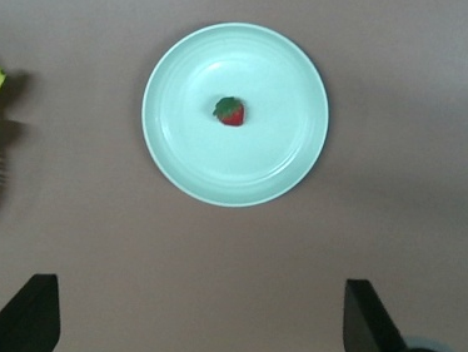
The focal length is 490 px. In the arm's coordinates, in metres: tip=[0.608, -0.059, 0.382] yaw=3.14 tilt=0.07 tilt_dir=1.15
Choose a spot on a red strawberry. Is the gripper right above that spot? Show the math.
Red strawberry: at (230, 110)
Where the gripper would land: (233, 127)
Gap right in the image ≈ -0.001 m
Gap up in the image ≈ 0.022 m
Image right, in the arm's axes = (cos(yaw), sin(yaw)) = (cos(3.14), sin(3.14)) = (-1.000, 0.002)
Image up, in the arm's axes = (-sin(yaw), cos(yaw)) = (-0.002, -1.000)
Move = gap right × image right + gap up × image up = -0.001 × (-1.000, 0.002) + 0.022 × (-0.002, -1.000) = (0.001, -0.022) m
Target = tip + move = (0.608, -0.059) + (0.001, -0.022) = (0.609, -0.081) m
Length of the move = √(0.001² + (-0.022)²) = 0.022 m
Lined up (within 0.02 m)? 0.022 ≥ 0.02, so no
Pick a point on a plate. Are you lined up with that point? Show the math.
Plate: at (247, 164)
Where the gripper would land: (233, 127)
Gap right in the image ≈ 0.015 m
Gap up in the image ≈ -0.042 m
Image right, in the arm's axes = (cos(yaw), sin(yaw)) = (cos(3.14), sin(3.14)) = (-1.000, 0.002)
Image up, in the arm's axes = (-sin(yaw), cos(yaw)) = (-0.002, -1.000)
Move = gap right × image right + gap up × image up = 0.015 × (-1.000, 0.002) + (-0.042) × (-0.002, -1.000) = (-0.015, 0.042) m
Target = tip + move = (0.608, -0.059) + (-0.015, 0.042) = (0.593, -0.017) m
Length of the move = √((-0.015)² + 0.042²) = 0.045 m
Lined up (within 0.02 m)? 0.045 ≥ 0.02, so no
